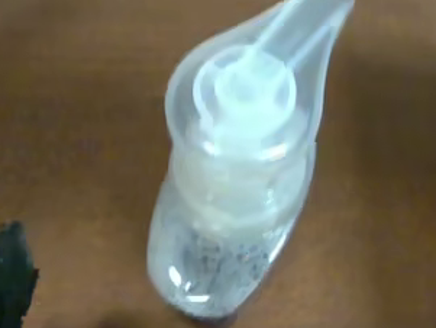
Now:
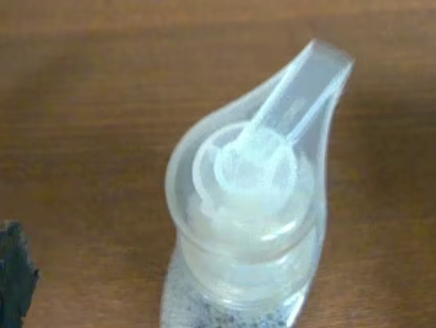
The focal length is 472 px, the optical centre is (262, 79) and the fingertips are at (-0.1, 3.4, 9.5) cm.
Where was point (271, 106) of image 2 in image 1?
[272, 32]
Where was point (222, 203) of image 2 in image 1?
[221, 120]
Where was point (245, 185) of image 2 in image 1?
[245, 103]
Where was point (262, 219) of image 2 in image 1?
[260, 137]
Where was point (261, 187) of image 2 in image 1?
[260, 107]
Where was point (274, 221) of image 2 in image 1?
[270, 139]
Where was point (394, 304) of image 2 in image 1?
[370, 254]
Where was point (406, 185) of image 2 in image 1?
[387, 143]
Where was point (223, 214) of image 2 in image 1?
[222, 130]
